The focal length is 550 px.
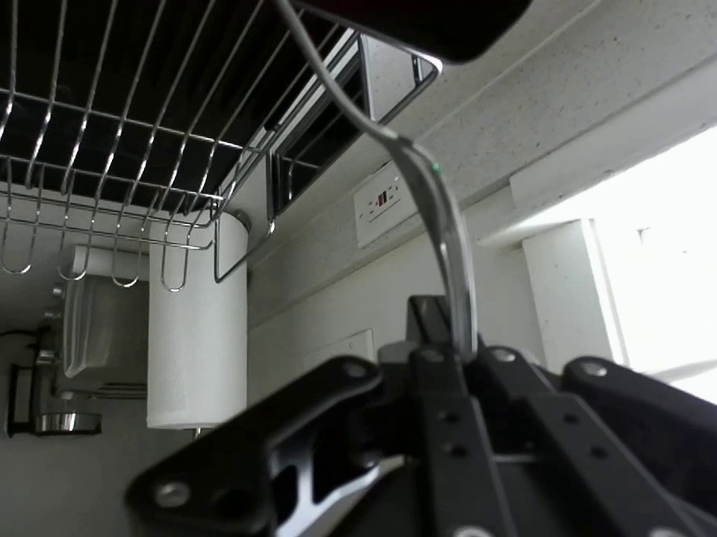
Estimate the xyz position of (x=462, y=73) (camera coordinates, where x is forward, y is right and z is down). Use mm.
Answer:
(545, 102, -192)

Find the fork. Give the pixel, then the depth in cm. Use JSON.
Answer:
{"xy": [430, 189], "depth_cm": 13.6}

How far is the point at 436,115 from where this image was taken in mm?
603

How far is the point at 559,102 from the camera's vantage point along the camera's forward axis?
1.588ft

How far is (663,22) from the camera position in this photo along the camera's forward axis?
418 millimetres

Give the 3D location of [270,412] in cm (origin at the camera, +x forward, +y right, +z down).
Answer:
(10.4, -1.7, 2.8)

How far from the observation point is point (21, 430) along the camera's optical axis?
1168 mm

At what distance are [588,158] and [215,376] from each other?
0.479 metres

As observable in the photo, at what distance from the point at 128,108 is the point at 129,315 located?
57.9 cm

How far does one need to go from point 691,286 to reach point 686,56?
182 mm

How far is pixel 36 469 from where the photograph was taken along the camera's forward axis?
3.889ft

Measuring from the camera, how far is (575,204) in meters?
0.441

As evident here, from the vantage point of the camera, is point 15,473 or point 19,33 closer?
point 19,33

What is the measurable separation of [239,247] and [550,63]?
44.4cm

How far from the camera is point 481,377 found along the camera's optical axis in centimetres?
12.6

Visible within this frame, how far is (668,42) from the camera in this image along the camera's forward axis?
0.414 meters

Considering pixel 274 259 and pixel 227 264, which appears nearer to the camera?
pixel 227 264

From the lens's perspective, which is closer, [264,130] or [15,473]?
[264,130]
